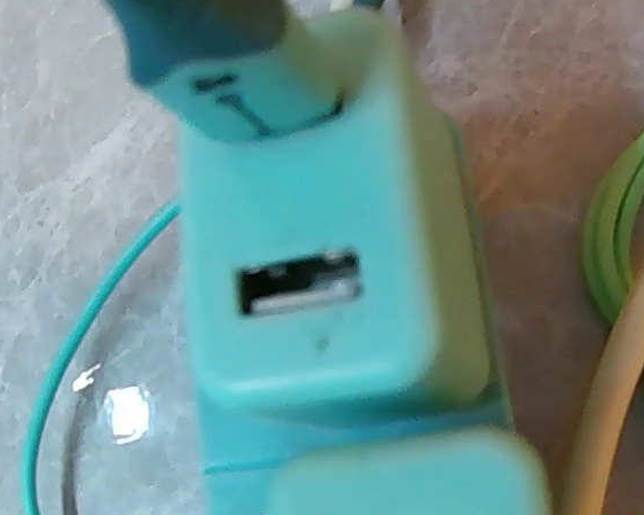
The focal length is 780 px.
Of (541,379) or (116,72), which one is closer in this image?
(541,379)

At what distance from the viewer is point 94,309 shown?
0.532 ft

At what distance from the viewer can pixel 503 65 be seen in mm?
166

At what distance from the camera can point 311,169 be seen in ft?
0.244

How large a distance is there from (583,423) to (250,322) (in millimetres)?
82

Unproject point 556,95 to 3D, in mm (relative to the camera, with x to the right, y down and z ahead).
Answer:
(51, -35, 161)

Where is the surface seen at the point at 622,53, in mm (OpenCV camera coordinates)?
(68, -46, 161)

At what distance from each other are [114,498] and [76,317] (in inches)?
1.61

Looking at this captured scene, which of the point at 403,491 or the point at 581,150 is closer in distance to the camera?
the point at 403,491

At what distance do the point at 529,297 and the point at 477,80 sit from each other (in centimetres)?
5.1

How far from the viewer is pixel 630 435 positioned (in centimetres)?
13.6

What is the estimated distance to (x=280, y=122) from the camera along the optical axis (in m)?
0.074

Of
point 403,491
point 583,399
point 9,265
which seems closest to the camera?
point 403,491

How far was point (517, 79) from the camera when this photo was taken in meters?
0.164

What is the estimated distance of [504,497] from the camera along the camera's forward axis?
65mm

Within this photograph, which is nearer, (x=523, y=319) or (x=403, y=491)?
(x=403, y=491)

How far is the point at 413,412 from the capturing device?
79mm

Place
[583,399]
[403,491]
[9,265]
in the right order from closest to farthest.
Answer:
[403,491] < [583,399] < [9,265]

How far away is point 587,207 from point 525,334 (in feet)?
0.098

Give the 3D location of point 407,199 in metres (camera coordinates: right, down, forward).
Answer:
(0.008, -0.005, 0.072)

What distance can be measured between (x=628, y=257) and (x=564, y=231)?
1.4 cm

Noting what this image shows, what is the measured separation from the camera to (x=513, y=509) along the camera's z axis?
6.4cm

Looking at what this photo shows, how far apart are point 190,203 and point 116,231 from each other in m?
0.101
